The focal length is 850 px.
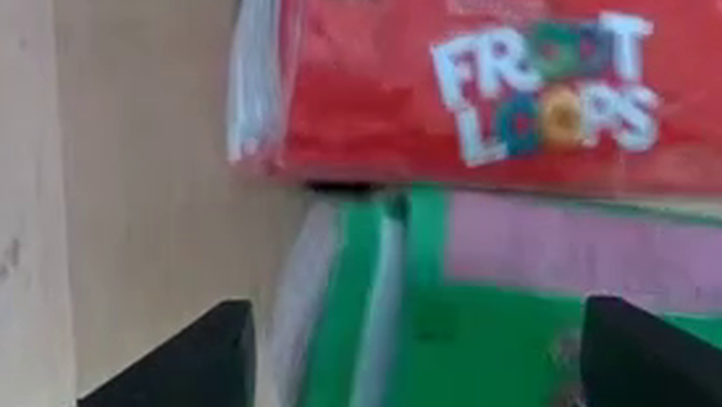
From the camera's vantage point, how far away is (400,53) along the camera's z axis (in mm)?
103

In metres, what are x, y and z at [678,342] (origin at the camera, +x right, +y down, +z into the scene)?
(0.034, 0.015, 0.092)

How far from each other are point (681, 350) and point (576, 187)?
26 mm

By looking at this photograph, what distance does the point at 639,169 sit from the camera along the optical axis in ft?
0.353

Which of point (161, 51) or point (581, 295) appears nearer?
point (581, 295)

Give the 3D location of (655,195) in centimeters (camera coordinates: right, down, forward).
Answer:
(3.8, -0.1, 11.1)

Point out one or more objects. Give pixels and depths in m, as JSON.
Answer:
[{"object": "green box", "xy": [578, 384], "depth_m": 0.110}]

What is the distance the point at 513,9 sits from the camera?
10.5 cm

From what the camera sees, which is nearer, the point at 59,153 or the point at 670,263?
the point at 670,263

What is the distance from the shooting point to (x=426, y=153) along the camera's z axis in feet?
0.343

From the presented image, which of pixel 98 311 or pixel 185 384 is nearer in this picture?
pixel 185 384

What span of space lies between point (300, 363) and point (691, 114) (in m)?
0.059

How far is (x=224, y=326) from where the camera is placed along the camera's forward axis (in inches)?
3.76

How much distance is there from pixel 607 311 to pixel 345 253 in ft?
0.106

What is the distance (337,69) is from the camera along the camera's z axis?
0.336 feet

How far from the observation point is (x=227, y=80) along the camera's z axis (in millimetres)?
219

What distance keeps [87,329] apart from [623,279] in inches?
5.84

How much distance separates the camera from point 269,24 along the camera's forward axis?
10.9 centimetres
